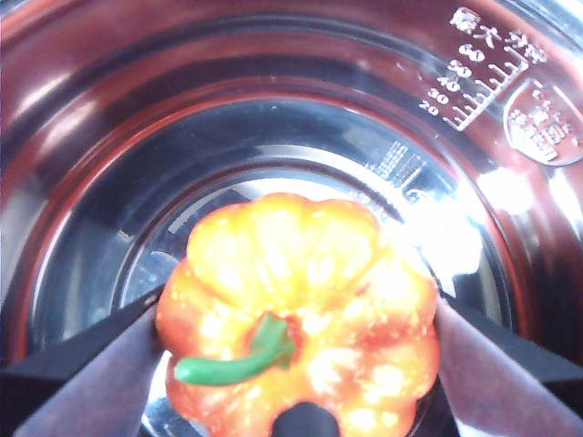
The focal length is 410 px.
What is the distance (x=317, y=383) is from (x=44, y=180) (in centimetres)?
11.4

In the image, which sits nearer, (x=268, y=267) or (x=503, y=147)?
(x=268, y=267)

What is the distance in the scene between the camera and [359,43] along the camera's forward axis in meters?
0.139

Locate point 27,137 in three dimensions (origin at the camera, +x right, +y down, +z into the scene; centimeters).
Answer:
(-8.5, -2.5, 13.0)

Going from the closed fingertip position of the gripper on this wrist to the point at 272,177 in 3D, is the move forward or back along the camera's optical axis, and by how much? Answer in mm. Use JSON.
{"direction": "forward", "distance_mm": 51}

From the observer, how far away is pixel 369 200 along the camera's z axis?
0.593ft

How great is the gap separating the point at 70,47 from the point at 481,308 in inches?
6.57

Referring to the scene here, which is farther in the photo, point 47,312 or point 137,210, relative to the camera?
point 137,210

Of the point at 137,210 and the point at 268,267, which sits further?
the point at 137,210

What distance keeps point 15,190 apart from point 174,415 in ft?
0.328

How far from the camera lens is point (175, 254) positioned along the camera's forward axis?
180 millimetres

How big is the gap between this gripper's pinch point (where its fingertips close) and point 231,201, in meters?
0.066

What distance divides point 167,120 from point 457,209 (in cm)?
12.0

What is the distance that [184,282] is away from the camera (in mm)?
108

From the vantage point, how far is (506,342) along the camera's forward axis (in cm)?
9.7

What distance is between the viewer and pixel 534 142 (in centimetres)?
13.0

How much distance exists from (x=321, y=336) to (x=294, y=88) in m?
0.100

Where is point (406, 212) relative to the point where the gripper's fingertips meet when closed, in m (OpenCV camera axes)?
(0.046, -0.028, 0.040)

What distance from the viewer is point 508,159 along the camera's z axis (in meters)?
0.140

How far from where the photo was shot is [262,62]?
0.492ft

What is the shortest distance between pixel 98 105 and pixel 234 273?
85 mm

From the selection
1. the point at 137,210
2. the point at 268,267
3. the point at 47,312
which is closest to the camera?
the point at 268,267

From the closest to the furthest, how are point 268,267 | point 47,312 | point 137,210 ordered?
point 268,267, point 47,312, point 137,210

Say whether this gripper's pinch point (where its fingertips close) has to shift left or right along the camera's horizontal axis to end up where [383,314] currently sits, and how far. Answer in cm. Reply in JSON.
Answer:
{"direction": "right", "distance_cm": 2.1}

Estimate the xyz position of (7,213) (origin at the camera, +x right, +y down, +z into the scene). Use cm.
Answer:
(-9.4, -0.1, 13.4)

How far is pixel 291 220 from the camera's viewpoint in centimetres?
10.4

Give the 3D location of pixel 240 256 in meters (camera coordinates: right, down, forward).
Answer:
(-0.014, 0.010, 0.102)
